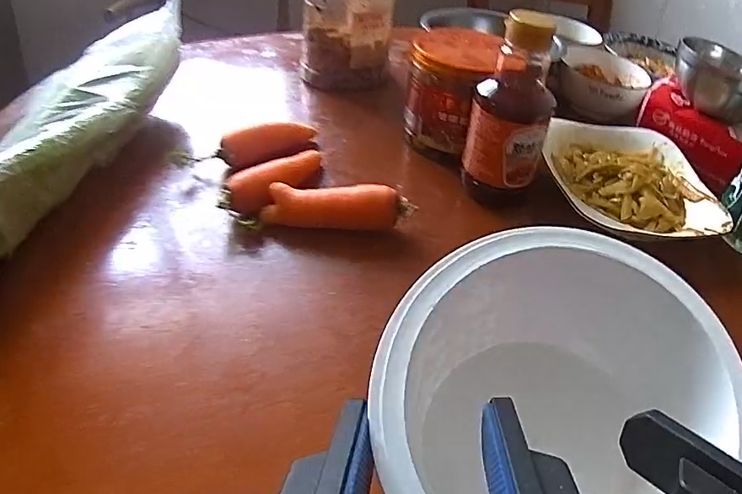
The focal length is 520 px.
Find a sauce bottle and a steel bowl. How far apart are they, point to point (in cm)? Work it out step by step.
Sauce bottle: at (513, 103), depth ≈ 35.8 cm
Steel bowl: at (720, 80), depth ≈ 42.5 cm
Difference in the image plane ≈ 23.5 cm
Depth difference = 42.5 - 35.8 = 6.7 cm
Straight-line distance = sqrt(difference in the image plane^2 + depth difference^2) = sqrt(23.5^2 + 6.7^2) = 24.4 cm
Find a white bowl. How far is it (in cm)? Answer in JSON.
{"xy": [565, 320], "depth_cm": 16.5}
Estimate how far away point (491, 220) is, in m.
0.407
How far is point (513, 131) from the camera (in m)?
0.367
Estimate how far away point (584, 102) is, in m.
0.529
